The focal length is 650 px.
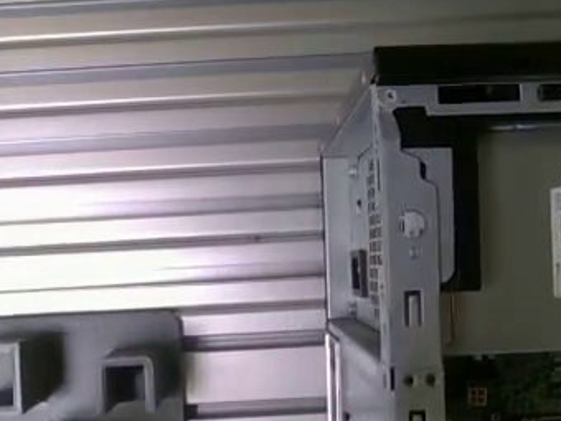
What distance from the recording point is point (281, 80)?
0.382 metres

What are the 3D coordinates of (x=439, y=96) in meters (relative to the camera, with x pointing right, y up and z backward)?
(0.051, 0.036, -0.217)

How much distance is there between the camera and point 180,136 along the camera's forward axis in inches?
14.88

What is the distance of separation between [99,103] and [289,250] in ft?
0.452

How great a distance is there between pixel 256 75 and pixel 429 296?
21.2cm

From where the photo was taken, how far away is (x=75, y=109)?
1.237 feet

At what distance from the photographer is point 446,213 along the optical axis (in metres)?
0.211

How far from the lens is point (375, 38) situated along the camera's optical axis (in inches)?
15.14

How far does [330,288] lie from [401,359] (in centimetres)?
16.0

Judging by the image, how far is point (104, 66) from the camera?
14.92 inches

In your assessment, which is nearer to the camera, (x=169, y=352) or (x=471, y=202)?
(x=471, y=202)

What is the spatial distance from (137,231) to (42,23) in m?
0.131

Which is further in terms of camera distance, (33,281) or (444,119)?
(33,281)

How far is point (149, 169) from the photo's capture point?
14.81 inches

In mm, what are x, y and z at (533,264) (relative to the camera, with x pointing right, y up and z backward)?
(86, -19, -225)

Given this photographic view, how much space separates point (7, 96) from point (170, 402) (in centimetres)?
19.9

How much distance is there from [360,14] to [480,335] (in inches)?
8.87

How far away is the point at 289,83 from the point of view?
0.382 m

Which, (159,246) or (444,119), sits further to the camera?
(159,246)

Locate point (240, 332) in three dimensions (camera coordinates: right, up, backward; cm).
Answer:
(-2.3, -7.1, -37.2)

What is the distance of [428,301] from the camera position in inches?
8.17
